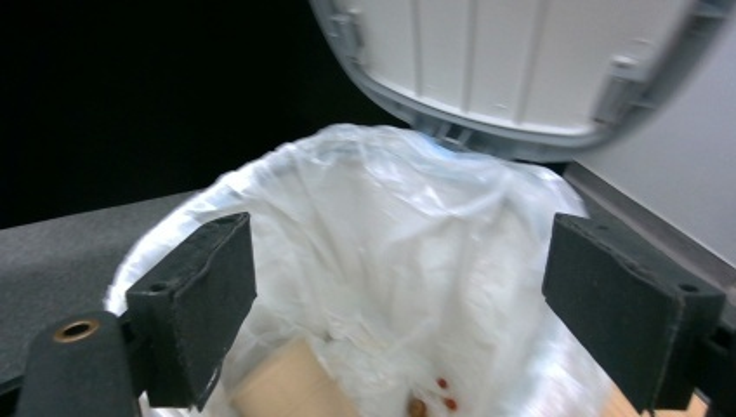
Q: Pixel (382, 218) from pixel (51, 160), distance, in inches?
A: The vector from pixel (382, 218) to pixel (51, 160) has a length of 56.9 inches.
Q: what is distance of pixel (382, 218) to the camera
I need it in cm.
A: In this image, the depth of pixel (382, 218) is roughly 27.5 centimetres.
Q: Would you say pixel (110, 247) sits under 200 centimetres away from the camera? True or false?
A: True
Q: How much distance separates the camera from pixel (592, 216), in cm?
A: Pixel (592, 216) sits 145.8 centimetres from the camera.
